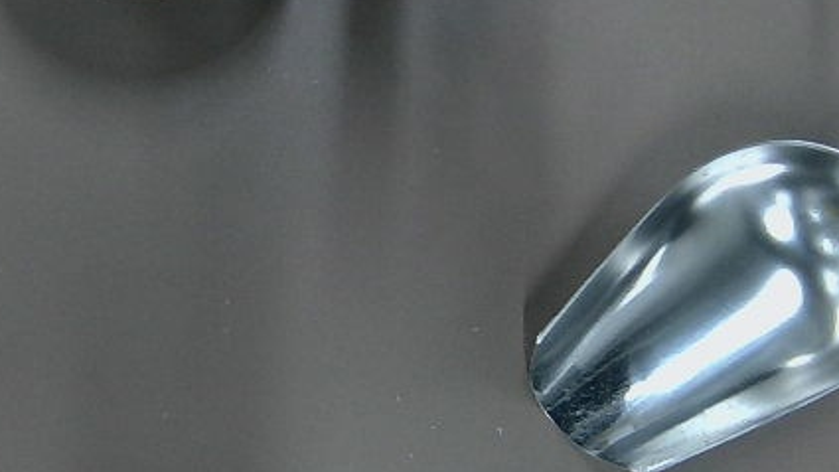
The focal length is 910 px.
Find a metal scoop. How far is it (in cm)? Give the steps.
Position in the image: (762, 287)
Opposite edges: (685, 178), (795, 408)
Apparent size = √((795 - 685)² + (408 - 178)²) = 255 px
Physical size ≈ 9.7 cm
Distance = focal length · physical size / apparent size = 910 · 9.7 / 255 = 34.6 cm
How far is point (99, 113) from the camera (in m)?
0.40
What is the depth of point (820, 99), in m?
0.38
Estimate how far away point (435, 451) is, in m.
0.38
